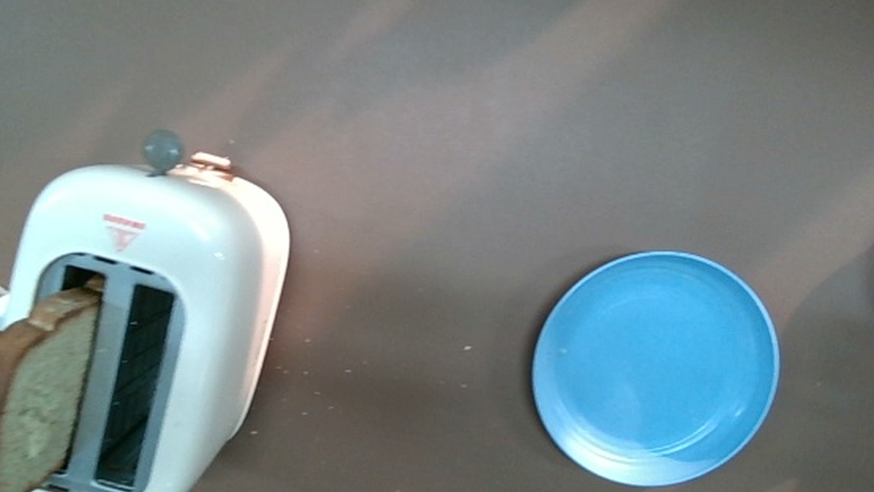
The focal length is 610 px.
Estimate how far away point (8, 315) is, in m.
0.358
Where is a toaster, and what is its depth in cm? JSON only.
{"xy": [187, 241], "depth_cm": 34.7}
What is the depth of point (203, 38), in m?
0.487
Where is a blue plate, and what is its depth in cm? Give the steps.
Position in the image: (658, 356)
Endpoints: (533, 368), (778, 368)
Size in pixels = 778 - 533 = 245 px
True size: about 20.0 cm
Depth = focal length * true size / size in pixels = 610 * 20.0 / 245 = 49.8 cm
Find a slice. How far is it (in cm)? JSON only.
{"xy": [21, 408], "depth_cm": 30.7}
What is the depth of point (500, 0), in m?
0.480
